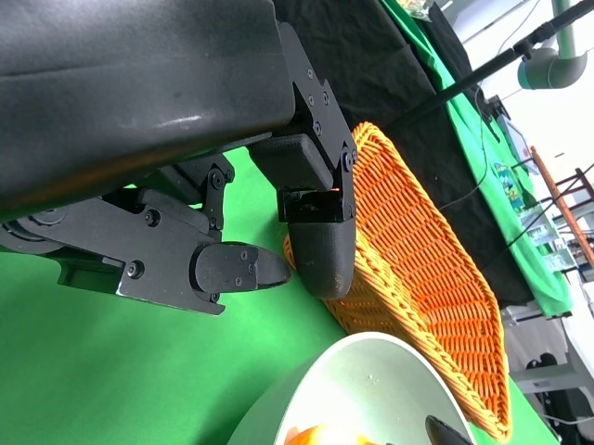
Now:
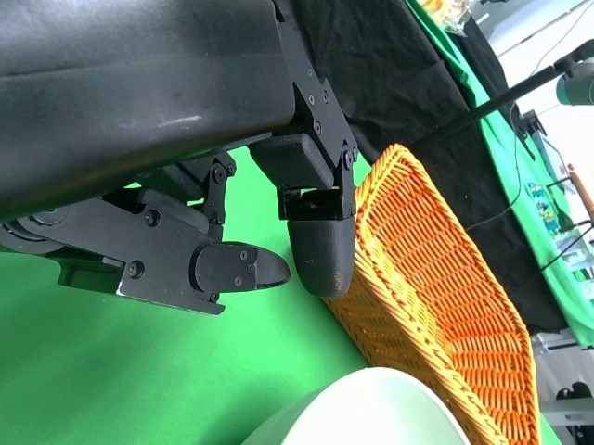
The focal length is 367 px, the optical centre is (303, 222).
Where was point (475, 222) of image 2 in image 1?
[445, 203]
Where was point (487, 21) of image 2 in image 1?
[451, 8]
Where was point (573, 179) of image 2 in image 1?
[535, 159]
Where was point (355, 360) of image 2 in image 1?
[334, 331]
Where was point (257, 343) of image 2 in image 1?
[238, 316]
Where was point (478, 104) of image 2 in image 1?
[444, 87]
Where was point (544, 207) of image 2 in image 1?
[509, 186]
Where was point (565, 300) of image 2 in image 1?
[531, 274]
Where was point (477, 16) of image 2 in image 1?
[441, 3]
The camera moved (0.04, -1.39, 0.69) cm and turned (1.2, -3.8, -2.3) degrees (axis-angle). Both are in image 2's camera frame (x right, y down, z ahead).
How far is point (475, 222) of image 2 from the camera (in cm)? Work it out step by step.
Match in image 1: (445, 203)
Lens distortion: small
Without the rotation = (445, 203) rotated by (-1.2, 3.8, 2.3) degrees = (474, 217)
Parallax in y = 217 − 222 = -5 px, too small to triangulate
Estimated depth ≈ 84.5 cm
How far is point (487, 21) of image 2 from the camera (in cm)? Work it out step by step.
Match in image 1: (451, 8)
Lens distortion: small
Without the rotation = (451, 8) rotated by (-1.2, 3.8, 2.3) degrees = (487, 19)
Parallax in y = 19 − 21 = -2 px, too small to triangulate
Estimated depth ≈ 128.9 cm
